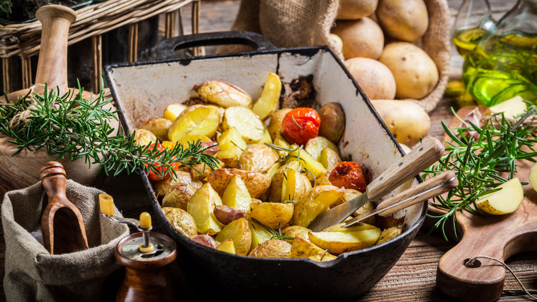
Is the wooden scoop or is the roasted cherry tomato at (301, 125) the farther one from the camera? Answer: It's the roasted cherry tomato.
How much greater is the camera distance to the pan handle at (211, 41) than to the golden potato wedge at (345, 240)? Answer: Just about 23.8cm.
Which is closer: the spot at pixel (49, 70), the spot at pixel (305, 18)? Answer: That would be the spot at pixel (49, 70).
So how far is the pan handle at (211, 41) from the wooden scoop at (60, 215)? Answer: roughly 31.6cm
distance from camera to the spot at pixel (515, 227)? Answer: Somewhere near 70.9cm.
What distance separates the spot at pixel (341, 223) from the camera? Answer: It's roughly 64.6cm from the lens.
